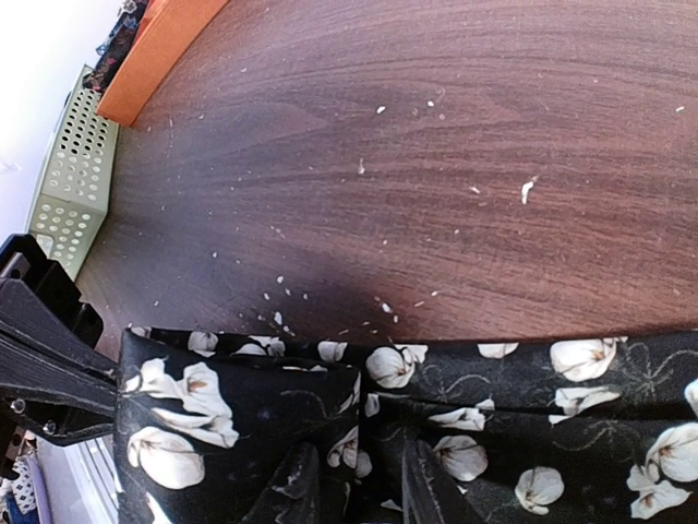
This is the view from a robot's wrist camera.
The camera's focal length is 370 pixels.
Can you see whether the spot at (352, 277) or the spot at (293, 487) is farther from the camera?
Options: the spot at (293, 487) | the spot at (352, 277)
the spot at (352, 277)
Could you tell me how far apart the spot at (311, 59) and the spot at (496, 505) really are?
Options: 285 mm | 201 mm
201 mm
ok so the spot at (297, 290) and the spot at (496, 505), which one is further away from the camera in this shot
Options: the spot at (496, 505) | the spot at (297, 290)
the spot at (297, 290)
What distance separates the spot at (311, 59) from the camera?
Options: 96 mm | 171 mm
171 mm
Kindly provide the distance between the spot at (352, 277) and the spot at (504, 486).
Options: 81 mm | 37 mm
81 mm
